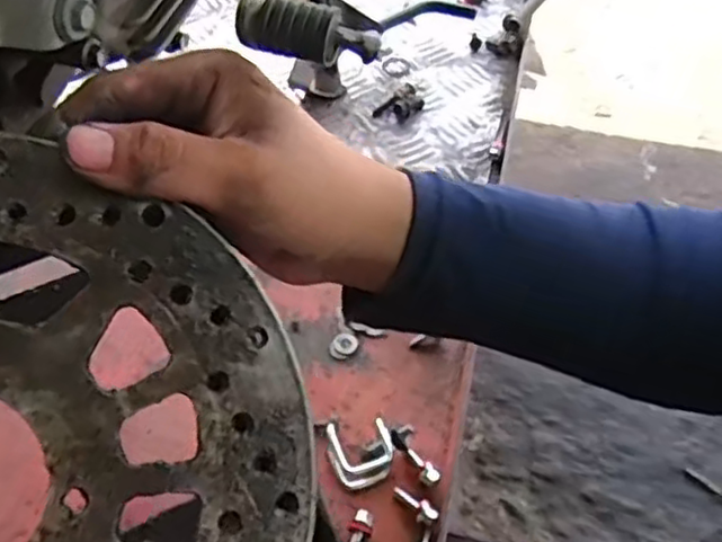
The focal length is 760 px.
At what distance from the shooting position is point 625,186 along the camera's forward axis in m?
1.13

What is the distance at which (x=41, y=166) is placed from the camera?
24.0 cm

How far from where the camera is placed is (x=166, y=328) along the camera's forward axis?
0.790ft

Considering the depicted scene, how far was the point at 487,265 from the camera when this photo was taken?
1.034 feet

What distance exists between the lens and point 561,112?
121.8 cm

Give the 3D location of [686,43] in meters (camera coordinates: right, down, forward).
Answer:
(0.676, -0.476, 1.564)

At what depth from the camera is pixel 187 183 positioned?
241mm

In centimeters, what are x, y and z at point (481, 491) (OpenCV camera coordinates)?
(13.3, 24.4, 86.5)

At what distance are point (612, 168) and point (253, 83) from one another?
985 millimetres

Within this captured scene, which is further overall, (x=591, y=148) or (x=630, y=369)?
(x=591, y=148)

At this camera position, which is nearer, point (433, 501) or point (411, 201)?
point (411, 201)

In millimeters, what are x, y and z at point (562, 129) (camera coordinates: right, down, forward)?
(320, -228, 1200)

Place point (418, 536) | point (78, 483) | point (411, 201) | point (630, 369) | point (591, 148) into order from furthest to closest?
point (591, 148)
point (418, 536)
point (630, 369)
point (411, 201)
point (78, 483)

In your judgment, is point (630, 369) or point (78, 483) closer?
point (78, 483)

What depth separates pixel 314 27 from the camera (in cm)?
24.2

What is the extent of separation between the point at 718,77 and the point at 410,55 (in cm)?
120.4

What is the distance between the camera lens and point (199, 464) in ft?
0.77

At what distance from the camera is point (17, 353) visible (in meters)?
0.23

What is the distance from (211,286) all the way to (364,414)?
9.03 inches

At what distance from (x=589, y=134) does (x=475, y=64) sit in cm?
61.2

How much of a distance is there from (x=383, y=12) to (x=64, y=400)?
55.7 cm

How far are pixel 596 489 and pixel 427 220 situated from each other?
2.176 feet

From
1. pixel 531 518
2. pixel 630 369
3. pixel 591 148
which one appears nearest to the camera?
pixel 630 369
